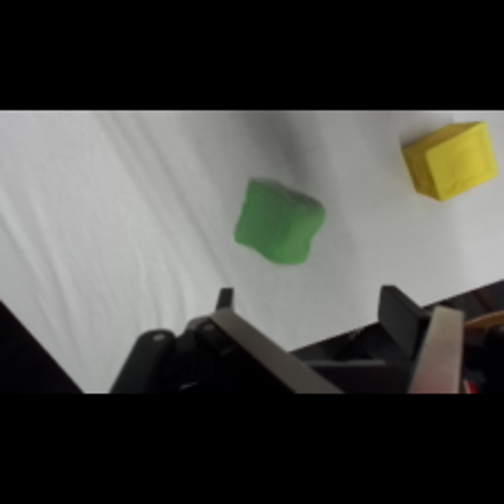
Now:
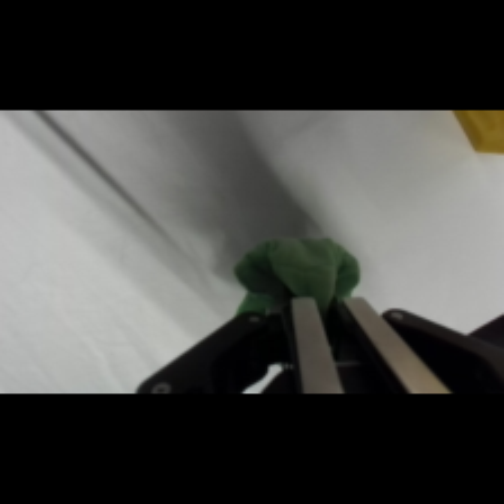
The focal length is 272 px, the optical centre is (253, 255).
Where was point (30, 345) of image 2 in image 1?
[100, 245]
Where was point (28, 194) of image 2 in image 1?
[136, 147]
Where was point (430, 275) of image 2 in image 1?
[373, 266]
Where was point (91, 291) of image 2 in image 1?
[152, 219]
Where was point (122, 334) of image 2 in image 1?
[162, 254]
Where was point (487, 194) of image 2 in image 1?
[418, 220]
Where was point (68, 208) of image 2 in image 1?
[157, 161]
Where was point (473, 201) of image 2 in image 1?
[409, 223]
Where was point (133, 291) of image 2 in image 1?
[179, 226]
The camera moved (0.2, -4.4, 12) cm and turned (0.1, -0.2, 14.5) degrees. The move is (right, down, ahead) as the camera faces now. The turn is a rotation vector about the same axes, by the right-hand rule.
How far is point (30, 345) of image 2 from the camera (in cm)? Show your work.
In image 1: (100, 245)
Lens distortion: small
Without the rotation = (100, 245) rotated by (-0.1, 0.2, -14.5) degrees = (104, 284)
Shift in x = 104 − 30 = 74 px
Pixels from centre = 104 − 253 = -149 px
Depth = (focal length × move right − pixels from centre × move ahead) ÷ shift = (272 × 0.2 − (-149) × 12) ÷ 74 = (54.4 − (-1788)) ÷ 74 = 1842.4 ÷ 74 = 24.9 cm
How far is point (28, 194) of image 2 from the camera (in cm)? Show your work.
In image 1: (136, 147)
Lens distortion: small
Without the rotation = (136, 147) rotated by (-0.1, 0.2, -14.5) degrees = (114, 180)
Shift in x = 114 − 28 = 86 px
Pixels from centre = 114 − 253 = -139 px
Depth = (focal length × move right − pixels from centre × move ahead) ÷ shift = (272 × 0.2 − (-139) × 12) ÷ 86 = (54.4 − (-1668)) ÷ 86 = 1722.4 ÷ 86 = 20.0 cm
